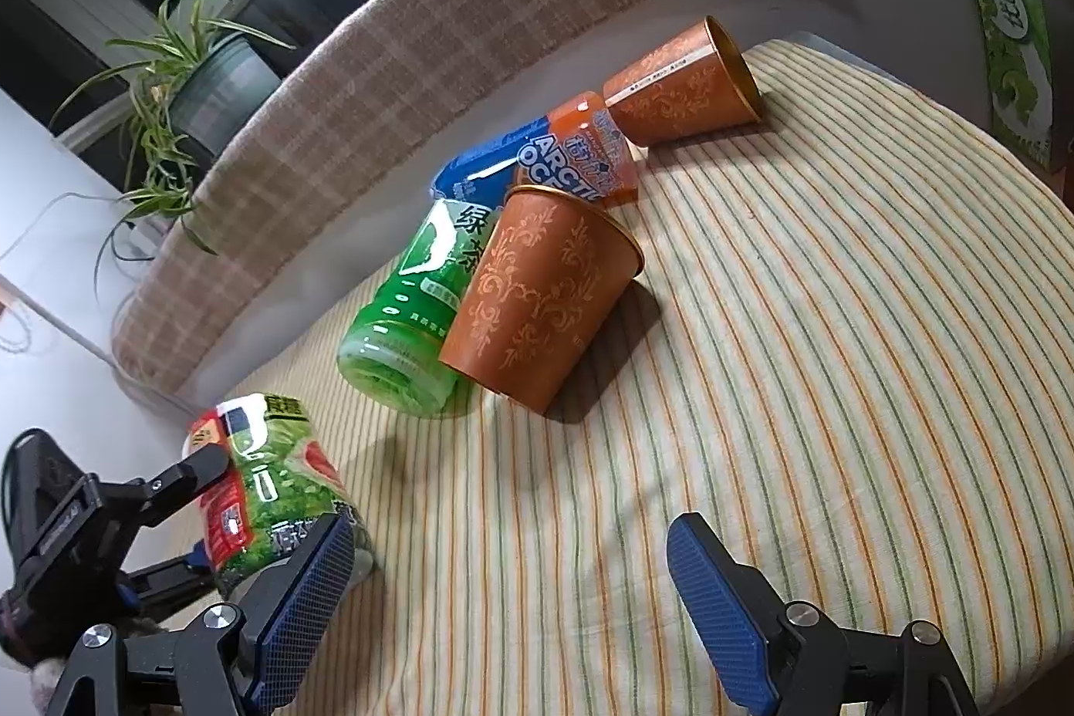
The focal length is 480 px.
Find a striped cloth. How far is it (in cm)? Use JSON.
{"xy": [868, 353], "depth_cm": 13.5}
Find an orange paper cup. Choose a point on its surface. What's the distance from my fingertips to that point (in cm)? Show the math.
Where the fingertips would meet: at (513, 521), depth ≈ 12.9 cm
Orange paper cup: at (555, 266), depth ≈ 18.2 cm
Ahead = object depth − fingertip depth = 18.2 − 12.9 = 5.3 cm
Right of the fingertips ≈ 1.7 cm
Down from the fingertips ≈ -8.5 cm
Straight-line distance = √(ahead² + right² + down²) = √(5.3² + 1.7² + (-8.5)²) = 10.2 cm
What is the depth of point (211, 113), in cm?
40.2
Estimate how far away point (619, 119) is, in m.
0.25
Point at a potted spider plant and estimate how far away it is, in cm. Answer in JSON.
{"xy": [200, 82], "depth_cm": 37.0}
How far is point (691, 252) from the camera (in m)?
0.21
